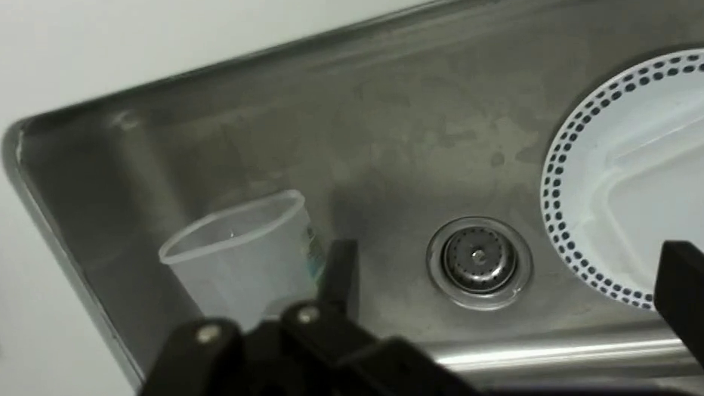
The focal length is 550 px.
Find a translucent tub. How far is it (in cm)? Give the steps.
Pixel: (247, 265)
Edge pixels: (184, 289), (316, 238)
Size in the image = √((316 - 184)² + (289 - 238)²) = 142 px
True size ≈ 13.9 cm
Distance = focal length × true size / size in the image = 550 × 13.9 / 142 = 53.8 cm
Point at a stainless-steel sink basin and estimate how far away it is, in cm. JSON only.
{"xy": [413, 122], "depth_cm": 54.3}
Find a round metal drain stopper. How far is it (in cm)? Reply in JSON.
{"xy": [480, 258], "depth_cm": 59.6}
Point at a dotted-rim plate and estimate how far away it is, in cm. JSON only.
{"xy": [557, 205], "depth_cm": 54.5}
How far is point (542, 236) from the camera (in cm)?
57.0
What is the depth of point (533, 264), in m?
0.59
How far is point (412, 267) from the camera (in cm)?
61.6
